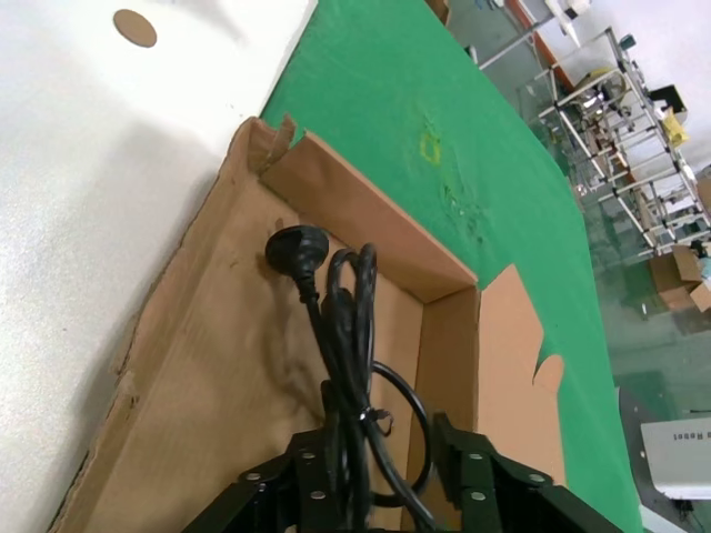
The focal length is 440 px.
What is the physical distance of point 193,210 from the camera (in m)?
0.253

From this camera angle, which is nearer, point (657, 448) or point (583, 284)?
point (583, 284)

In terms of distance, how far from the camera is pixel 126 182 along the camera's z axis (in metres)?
0.231

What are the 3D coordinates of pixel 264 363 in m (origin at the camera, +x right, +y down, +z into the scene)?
(-0.052, 0.053, 0.244)

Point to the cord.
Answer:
(332, 301)

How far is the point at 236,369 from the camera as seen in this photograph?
0.230 meters

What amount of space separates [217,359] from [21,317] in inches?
3.37

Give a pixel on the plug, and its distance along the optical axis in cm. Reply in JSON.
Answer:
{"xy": [297, 247], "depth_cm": 23.0}

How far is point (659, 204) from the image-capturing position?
4661mm

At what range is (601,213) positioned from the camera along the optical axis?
4.100 metres

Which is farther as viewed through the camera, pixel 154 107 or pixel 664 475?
pixel 664 475

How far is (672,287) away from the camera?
4487 millimetres

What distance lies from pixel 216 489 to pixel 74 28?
260 millimetres

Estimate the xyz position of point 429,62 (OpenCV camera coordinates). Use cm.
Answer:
(9.2, -26.5, 55.6)

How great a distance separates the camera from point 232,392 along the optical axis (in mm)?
225

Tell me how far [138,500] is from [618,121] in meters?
4.934

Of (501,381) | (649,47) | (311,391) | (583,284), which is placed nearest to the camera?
(311,391)

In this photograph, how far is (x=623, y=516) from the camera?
48.3 cm

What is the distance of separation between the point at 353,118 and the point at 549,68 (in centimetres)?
504.1
